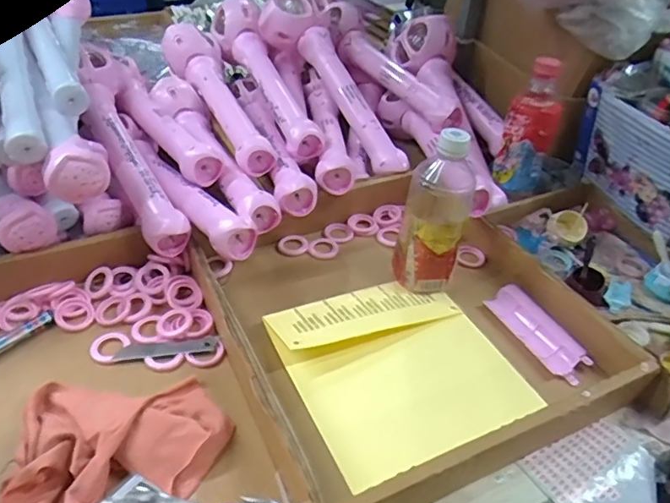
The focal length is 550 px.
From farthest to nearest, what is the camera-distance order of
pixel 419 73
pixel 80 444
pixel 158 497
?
pixel 419 73 > pixel 80 444 > pixel 158 497

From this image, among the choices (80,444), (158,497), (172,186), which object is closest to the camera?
(158,497)

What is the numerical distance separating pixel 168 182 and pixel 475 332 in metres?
0.382

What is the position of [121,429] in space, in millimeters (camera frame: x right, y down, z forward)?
(-175, 146, 445)

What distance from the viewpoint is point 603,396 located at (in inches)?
18.72

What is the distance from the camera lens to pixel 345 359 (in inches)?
21.16

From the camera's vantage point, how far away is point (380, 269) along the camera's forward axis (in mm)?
665

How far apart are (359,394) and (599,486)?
0.716 feet

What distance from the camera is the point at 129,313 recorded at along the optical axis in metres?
0.568

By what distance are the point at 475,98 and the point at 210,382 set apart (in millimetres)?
561

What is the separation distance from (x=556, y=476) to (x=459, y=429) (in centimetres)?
8.8

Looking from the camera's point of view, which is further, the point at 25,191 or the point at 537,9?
the point at 537,9

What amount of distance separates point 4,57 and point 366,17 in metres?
0.813

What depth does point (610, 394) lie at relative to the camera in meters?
0.479

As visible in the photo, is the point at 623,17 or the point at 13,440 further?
the point at 623,17

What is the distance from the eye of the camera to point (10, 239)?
0.546 meters

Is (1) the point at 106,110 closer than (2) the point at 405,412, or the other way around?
(2) the point at 405,412

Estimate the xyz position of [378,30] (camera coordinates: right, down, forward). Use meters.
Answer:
(0.089, -0.454, 1.136)

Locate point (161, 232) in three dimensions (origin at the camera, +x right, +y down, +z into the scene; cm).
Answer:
(-18.1, -1.9, 57.2)

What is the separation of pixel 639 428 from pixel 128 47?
99.2 centimetres

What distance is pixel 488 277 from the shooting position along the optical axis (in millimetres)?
663

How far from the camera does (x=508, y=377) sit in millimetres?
549

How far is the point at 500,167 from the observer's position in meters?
0.722
